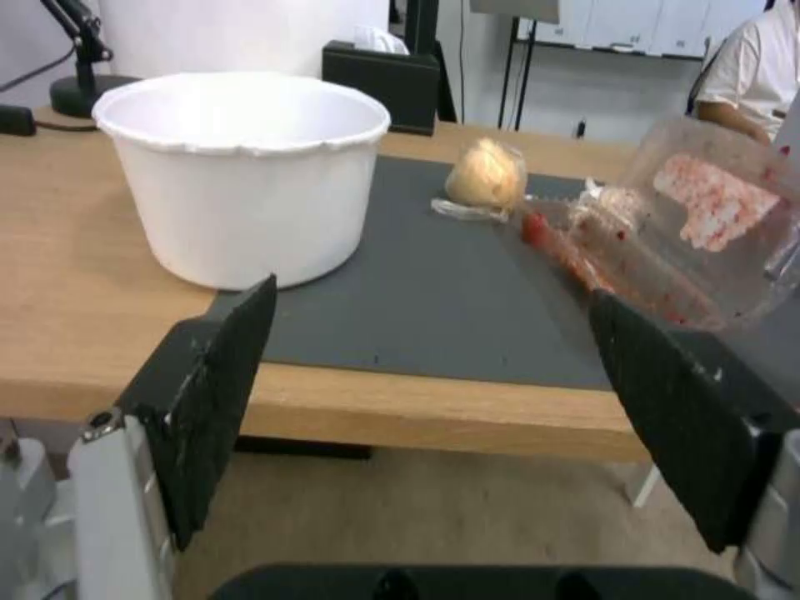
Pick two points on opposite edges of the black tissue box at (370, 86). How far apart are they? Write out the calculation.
Real size ≈ 19.4 cm
Edges: (323, 79), (438, 96)
Size in the image = √((438 − 323)² + (96 − 79)²) = 116 px
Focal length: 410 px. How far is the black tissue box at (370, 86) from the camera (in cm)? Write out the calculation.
Depth = focal length × real size ÷ size in the image = 410 × 19.4 ÷ 116 = 68.6 cm
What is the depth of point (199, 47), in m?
0.77
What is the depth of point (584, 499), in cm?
116.4
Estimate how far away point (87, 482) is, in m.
0.07
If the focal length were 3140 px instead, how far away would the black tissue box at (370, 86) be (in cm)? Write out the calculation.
Depth = focal length × real size ÷ size in the image = 3140 × 19.4 ÷ 116 = 525.1 cm
